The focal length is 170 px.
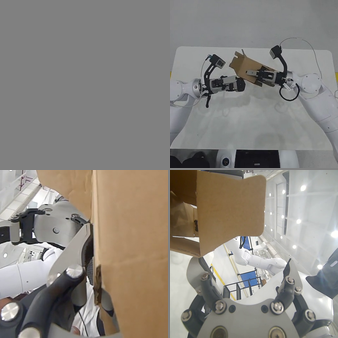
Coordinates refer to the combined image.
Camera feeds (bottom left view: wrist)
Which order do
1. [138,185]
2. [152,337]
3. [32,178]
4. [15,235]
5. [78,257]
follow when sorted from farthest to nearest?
[32,178]
[15,235]
[78,257]
[138,185]
[152,337]

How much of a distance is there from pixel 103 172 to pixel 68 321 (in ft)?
0.25

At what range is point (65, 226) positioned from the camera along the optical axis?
0.694ft

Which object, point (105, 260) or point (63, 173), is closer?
point (105, 260)

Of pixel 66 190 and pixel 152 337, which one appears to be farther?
pixel 66 190

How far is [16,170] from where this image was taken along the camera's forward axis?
6832mm

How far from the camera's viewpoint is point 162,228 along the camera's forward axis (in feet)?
0.21

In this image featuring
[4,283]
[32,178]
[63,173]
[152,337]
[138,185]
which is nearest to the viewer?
[152,337]

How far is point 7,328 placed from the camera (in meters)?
0.07

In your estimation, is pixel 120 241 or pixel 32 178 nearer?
pixel 120 241

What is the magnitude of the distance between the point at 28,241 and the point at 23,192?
773.0cm

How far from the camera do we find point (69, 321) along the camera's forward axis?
0.277ft

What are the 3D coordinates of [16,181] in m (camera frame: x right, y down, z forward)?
(-2.915, -3.044, 6.938)

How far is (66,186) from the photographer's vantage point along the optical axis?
13.6 centimetres

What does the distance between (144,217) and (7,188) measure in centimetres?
770.5

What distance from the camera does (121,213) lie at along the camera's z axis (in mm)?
72

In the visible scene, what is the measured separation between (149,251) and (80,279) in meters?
0.04

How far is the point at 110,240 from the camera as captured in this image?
6.8 centimetres

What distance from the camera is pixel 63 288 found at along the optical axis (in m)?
0.08

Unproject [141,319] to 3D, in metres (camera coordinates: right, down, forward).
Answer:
(0.019, 0.021, 0.057)

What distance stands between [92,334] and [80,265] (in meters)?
0.90

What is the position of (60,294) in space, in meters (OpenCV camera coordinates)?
(-0.011, 0.017, 0.080)

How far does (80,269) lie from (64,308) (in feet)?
0.06
